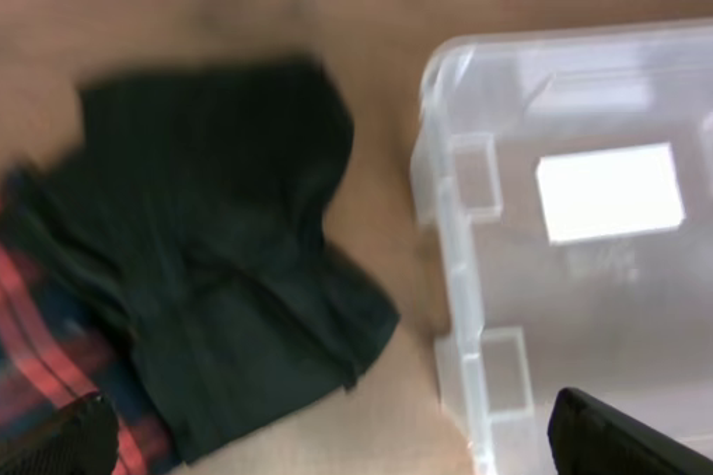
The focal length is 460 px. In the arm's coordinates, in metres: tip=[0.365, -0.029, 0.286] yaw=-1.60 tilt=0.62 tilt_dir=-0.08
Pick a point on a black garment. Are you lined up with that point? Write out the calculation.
Black garment: pixel (223, 252)
Going straight down, the gripper lands at: (307, 351)
Gap right in the picture ≈ -0.064 m
Gap up in the picture ≈ 0.072 m
Picture right, in the arm's axes = (cos(yaw), sin(yaw)) = (cos(-1.60), sin(-1.60)) = (-0.029, -1.000)
Picture up, in the arm's axes = (-sin(yaw), cos(yaw)) = (1.000, -0.029)
Move = gap right · picture right + gap up · picture up = -0.064 · (-0.029, -1.000) + 0.072 · (1.000, -0.029) = (0.074, 0.062) m
New position = tip + move = (0.365, -0.029) + (0.074, 0.062) = (0.439, 0.033) m
Length of the move = √(0.074² + 0.062²) = 0.097 m
Lined up (within 0.02 m)? 0.097 ≥ 0.02, so no
